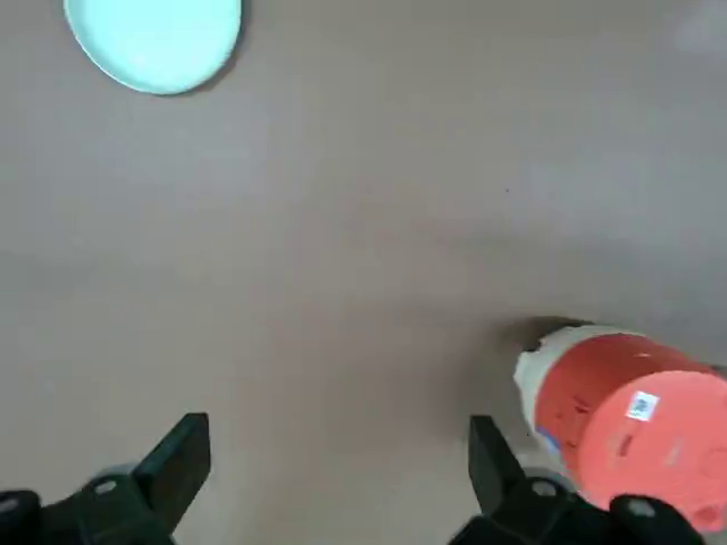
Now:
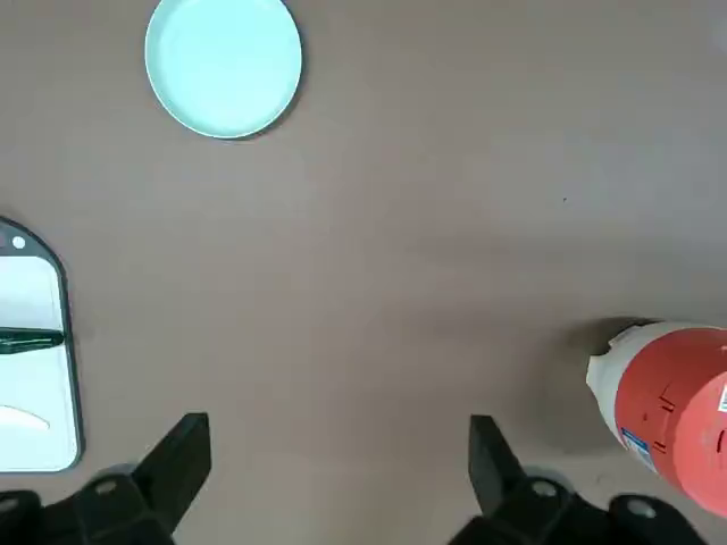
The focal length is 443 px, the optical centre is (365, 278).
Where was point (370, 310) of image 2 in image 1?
[302, 289]
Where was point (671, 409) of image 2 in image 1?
[585, 410]
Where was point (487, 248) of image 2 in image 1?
[427, 234]
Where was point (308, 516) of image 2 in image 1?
[225, 494]
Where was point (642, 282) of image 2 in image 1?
[578, 282]
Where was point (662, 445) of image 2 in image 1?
[573, 445]
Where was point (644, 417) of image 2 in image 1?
[559, 416]
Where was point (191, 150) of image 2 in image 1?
[117, 101]
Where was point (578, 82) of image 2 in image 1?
[533, 71]
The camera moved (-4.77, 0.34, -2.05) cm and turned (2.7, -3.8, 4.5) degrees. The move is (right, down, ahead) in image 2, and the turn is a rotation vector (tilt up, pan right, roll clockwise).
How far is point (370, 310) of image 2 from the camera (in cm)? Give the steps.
Same point in image 1: (302, 289)
Lens distortion: small
Without the rotation = (302, 289) rotated by (-2.7, 3.8, -4.5) degrees = (333, 314)
Disparity in x = 333 - 370 = -37 px
Pixels from centre = 333 - 365 = -32 px
Depth = (focal length * move right - pixels from centre * move ahead) / disparity = (443 * (-4.77) - (-32) * (-2.05)) / (-37) = (-2113.11 - 65.6) / (-37) = -2178.71 / (-37) = 58.9 cm
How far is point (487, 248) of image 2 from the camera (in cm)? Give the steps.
Same point in image 1: (427, 234)
Lens distortion: small
Without the rotation = (427, 234) rotated by (-2.7, 3.8, -4.5) degrees = (454, 249)
Disparity in x = 454 - 487 = -33 px
Pixels from centre = 454 - 365 = 89 px
Depth = (focal length * move right - pixels from centre * move ahead) / disparity = (443 * (-4.77) - 89 * (-2.05)) / (-33) = (-2113.11 - (-182.45)) / (-33) = -1930.66 / (-33) = 58.5 cm
